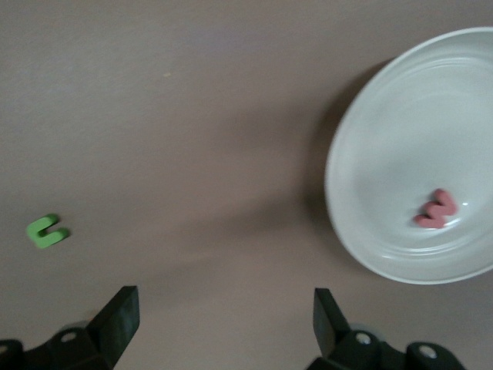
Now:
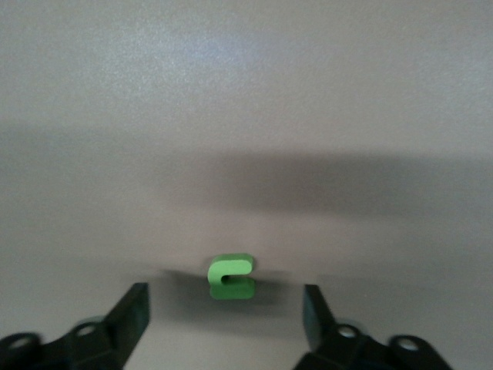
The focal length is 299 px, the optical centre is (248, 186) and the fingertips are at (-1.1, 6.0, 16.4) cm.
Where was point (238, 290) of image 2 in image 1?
[51, 238]
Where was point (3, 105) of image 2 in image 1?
out of view
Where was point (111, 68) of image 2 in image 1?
out of view
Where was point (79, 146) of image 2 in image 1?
out of view
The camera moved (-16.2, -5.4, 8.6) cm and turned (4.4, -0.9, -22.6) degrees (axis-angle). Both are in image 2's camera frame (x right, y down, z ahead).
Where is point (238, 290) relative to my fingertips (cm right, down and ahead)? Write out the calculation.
In image 1: (51, 238)
Lens distortion: small
With the camera's turn undone = (51, 238) rotated by (-4.4, 0.9, 22.6) degrees = (47, 182)
Shift in x = 47 - 238 = -191 px
Pixels from centre = 47 - 248 = -201 px
Depth = (focal length * move right - pixels from centre * move ahead) / shift = (299 * (-16.2) - (-201) * 8.6) / (-191) = (-4843.8 - (-1728.6)) / (-191) = -3115.2 / (-191) = 16.3 cm
Right of the camera = (x - centre x) * depth / focal length = (238 - 248) * 16.3 / 299 = -0.5 cm
Down from the camera = (y - centre y) * depth / focal length = (290 - 186) * 16.3 / 299 = 5.7 cm
Offset = (right, down, depth) - fingertips = (-0.5, 5.7, 16.3) - (-1.1, 6.0, 16.4) = (0.6, -0.3, -0.1) cm
Between the fingers? yes
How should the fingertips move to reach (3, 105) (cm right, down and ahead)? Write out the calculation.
In image 1: out of view, so can't triangulate
Estimated depth ~ 15.5 cm
Right of the camera ~ -12.9 cm
Down from the camera ~ -4.2 cm
Offset = (right, down, depth) - fingertips = (-12.9, -4.2, 15.5) - (-1.1, 6.0, 16.4) = (-11.8, -10.2, -0.9) cm
Between the fingers? no
